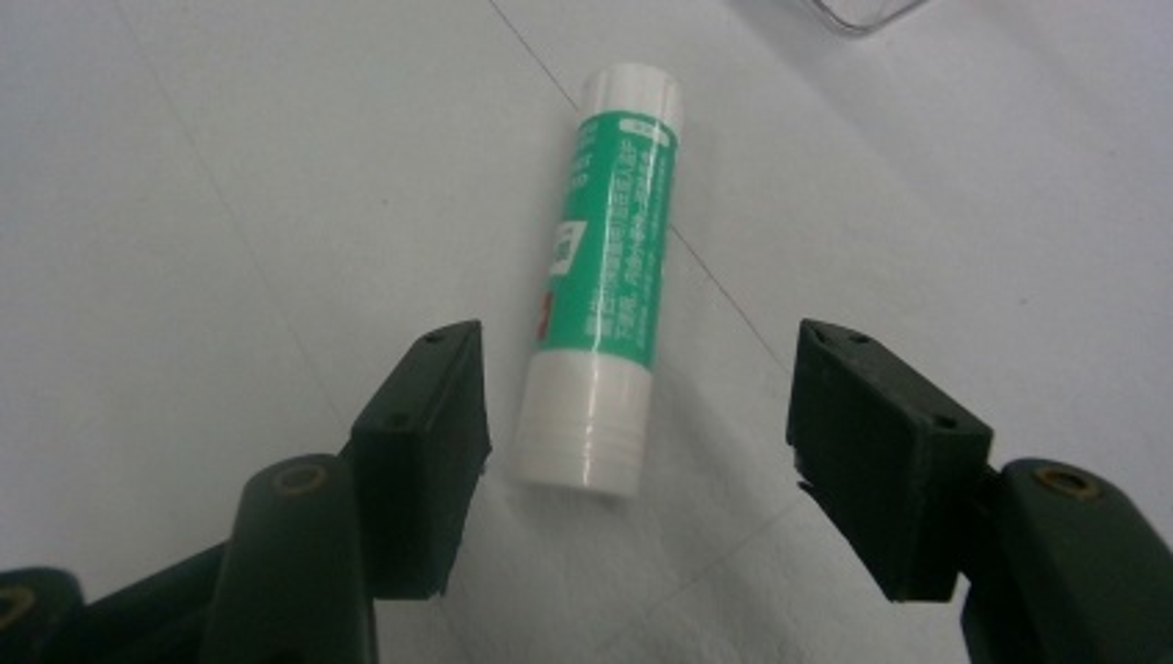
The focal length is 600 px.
The estimated width of the glue stick is 2.3 centimetres.
The range from the camera to the glue stick is 11.4 centimetres.
